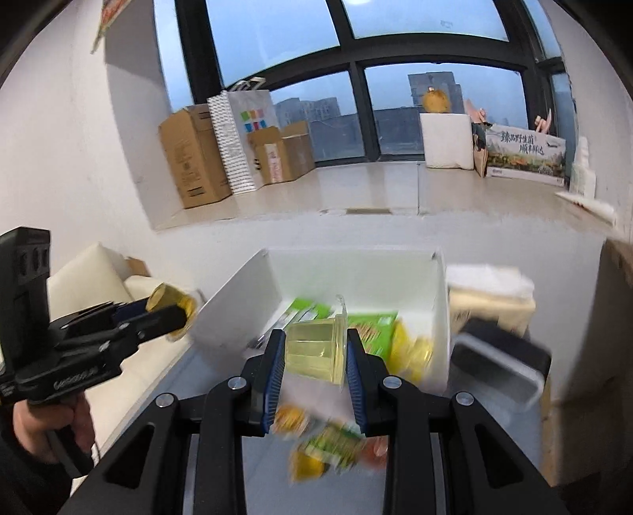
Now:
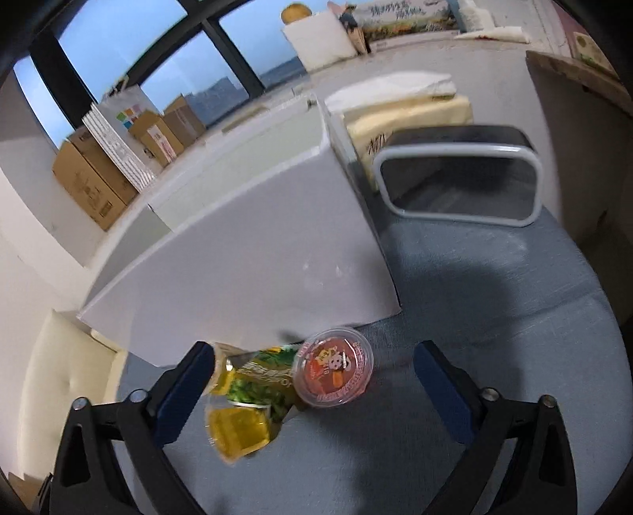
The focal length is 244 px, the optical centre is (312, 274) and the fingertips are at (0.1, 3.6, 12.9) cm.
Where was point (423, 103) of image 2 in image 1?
[505, 299]
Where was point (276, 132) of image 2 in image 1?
[401, 263]
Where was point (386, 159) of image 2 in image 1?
[462, 342]
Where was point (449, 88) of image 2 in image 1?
[527, 295]
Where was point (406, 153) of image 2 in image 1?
[472, 346]
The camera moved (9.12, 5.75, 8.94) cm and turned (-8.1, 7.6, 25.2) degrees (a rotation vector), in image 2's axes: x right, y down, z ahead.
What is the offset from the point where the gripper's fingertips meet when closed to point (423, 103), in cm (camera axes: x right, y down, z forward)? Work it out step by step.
Same point in image 1: (505, 299)
Lens distortion: too large to triangulate
Depth by eye ≈ 16.7 cm
Right of the camera ≈ 10.3 cm
Down from the camera ≈ -15.8 cm
Offset = (right, down, depth) - fingertips = (10.3, -15.8, 16.7) - (0.1, 3.6, 12.9) = (10.2, -19.4, 3.8) cm
Would closing now pinch that exact spot? no
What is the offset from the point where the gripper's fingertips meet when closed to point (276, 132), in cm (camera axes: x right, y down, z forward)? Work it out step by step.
Same point in image 1: (401, 263)
Lens distortion: too large to triangulate
Depth by eye ≈ 23.8 cm
Right of the camera ≈ -4.0 cm
Down from the camera ≈ -15.9 cm
Offset = (right, down, depth) - fingertips = (-4.0, -15.9, 23.8) - (0.1, 3.6, 12.9) = (-4.1, -19.5, 10.9) cm
Would closing now pinch that exact spot? no
